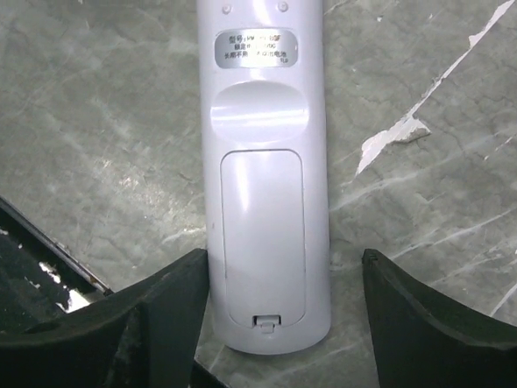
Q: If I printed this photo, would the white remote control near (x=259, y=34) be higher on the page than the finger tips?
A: yes
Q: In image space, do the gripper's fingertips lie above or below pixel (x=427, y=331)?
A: above
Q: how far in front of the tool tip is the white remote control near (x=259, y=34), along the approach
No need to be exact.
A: 0.05 m
